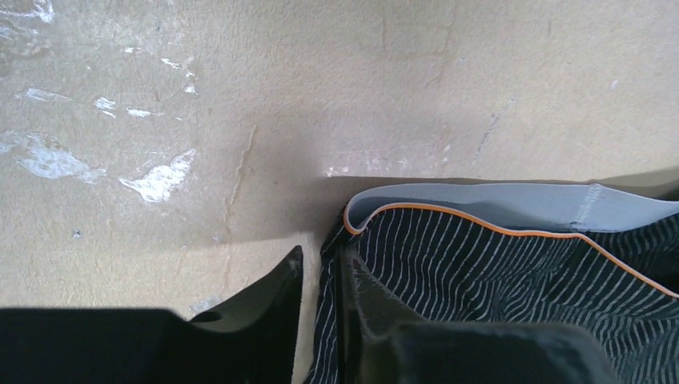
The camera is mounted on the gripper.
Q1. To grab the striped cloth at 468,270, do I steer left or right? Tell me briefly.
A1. To line up with the striped cloth at 468,270, the gripper must shift right.

